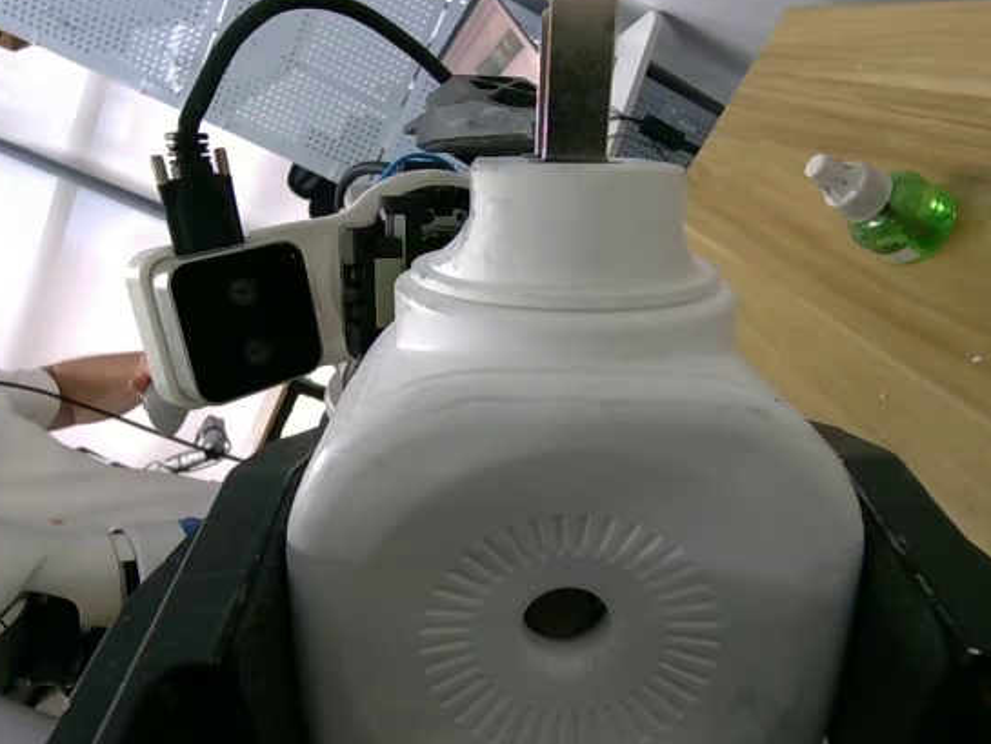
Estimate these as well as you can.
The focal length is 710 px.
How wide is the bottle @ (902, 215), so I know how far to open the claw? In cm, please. 4.1 cm
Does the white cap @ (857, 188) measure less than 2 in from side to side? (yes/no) yes
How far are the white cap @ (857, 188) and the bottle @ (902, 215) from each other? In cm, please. 3.4 cm
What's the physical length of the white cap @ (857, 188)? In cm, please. 4.0 cm
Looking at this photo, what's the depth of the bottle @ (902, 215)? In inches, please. 15.5 in
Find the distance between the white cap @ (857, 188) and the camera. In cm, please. 38.3 cm
